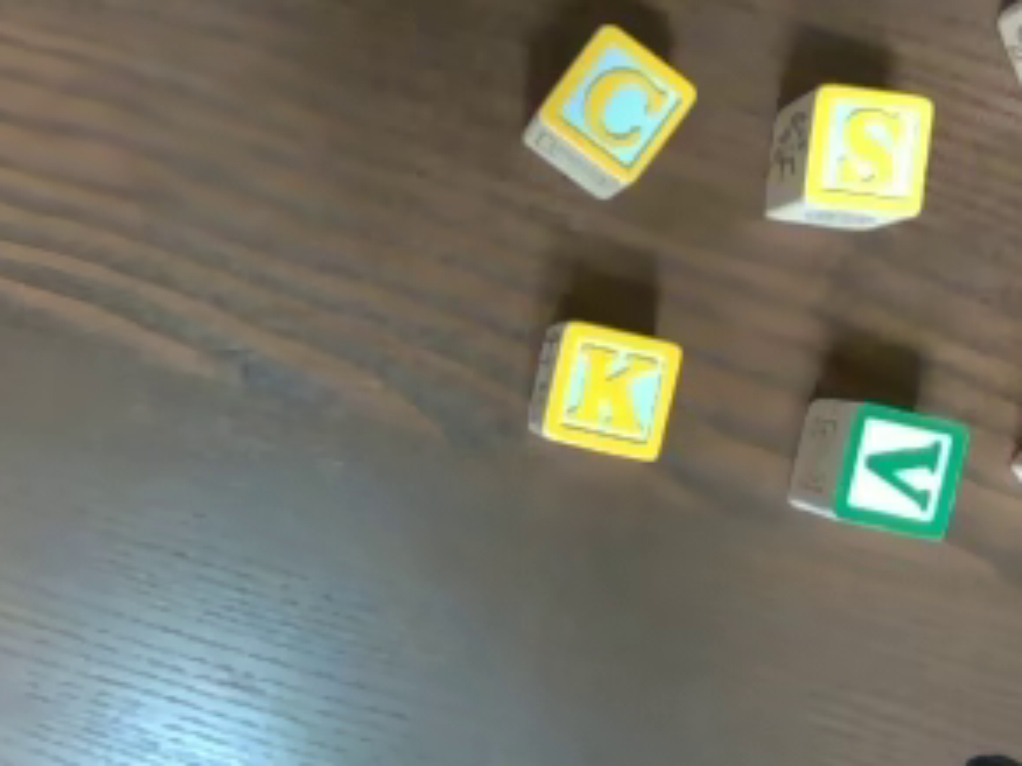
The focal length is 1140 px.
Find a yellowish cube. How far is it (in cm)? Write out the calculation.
Pixel: (607, 383)
Opposite edges: (536, 375), (670, 405)
Size in the image = sqrt((670 - 536)^2 + (405 - 375)^2) = 137 px
Actual size ≈ 3.4 cm
Depth = focal length * actual size / size in the image = 1140 * 3.4 / 137 = 28.3 cm
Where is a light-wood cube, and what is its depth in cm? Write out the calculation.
Pixel: (845, 176)
Opposite edges: (774, 150), (927, 168)
Size in the image = sqrt((927 - 774)^2 + (168 - 150)^2) = 154 px
Actual size ≈ 3.7 cm
Depth = focal length * actual size / size in the image = 1140 * 3.7 / 154 = 27.4 cm
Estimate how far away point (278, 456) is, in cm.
31.7
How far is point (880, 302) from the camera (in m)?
0.315
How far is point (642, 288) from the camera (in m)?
0.315
